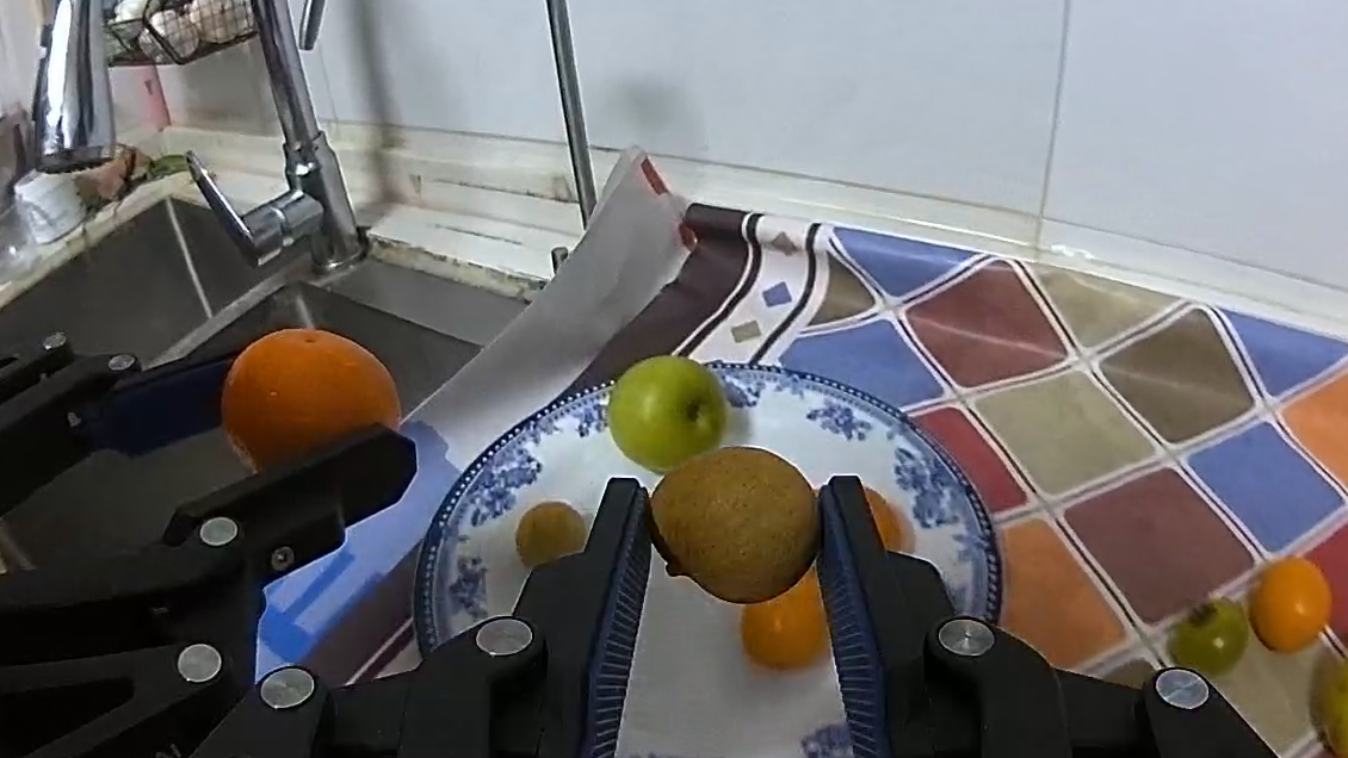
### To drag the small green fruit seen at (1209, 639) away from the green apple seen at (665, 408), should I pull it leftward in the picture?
no

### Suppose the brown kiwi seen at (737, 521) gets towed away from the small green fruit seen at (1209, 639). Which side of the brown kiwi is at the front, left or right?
left

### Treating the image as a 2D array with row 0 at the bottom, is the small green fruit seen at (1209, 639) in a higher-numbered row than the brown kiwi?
no

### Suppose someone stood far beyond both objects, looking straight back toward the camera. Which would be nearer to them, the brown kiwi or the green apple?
the green apple

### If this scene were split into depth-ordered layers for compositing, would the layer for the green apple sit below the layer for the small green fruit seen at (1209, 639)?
yes

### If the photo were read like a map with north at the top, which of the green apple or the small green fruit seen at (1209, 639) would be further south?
the small green fruit

